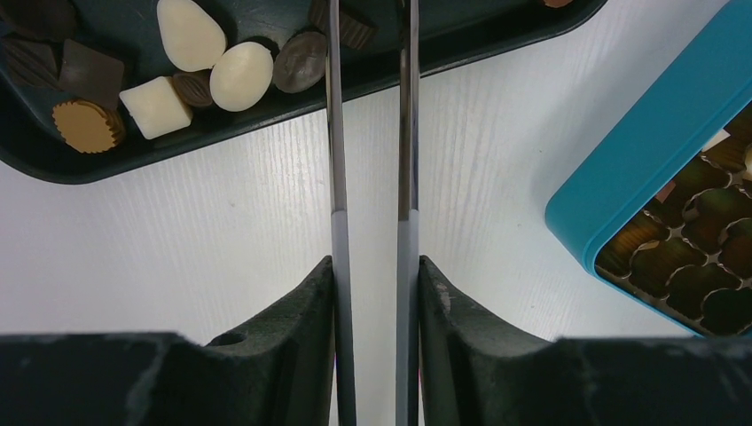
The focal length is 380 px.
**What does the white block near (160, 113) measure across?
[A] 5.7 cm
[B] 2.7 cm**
B

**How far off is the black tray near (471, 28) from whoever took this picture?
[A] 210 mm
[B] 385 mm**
A

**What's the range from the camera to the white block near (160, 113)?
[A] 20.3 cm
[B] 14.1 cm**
A

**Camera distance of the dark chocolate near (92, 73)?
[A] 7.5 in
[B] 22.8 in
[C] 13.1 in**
A

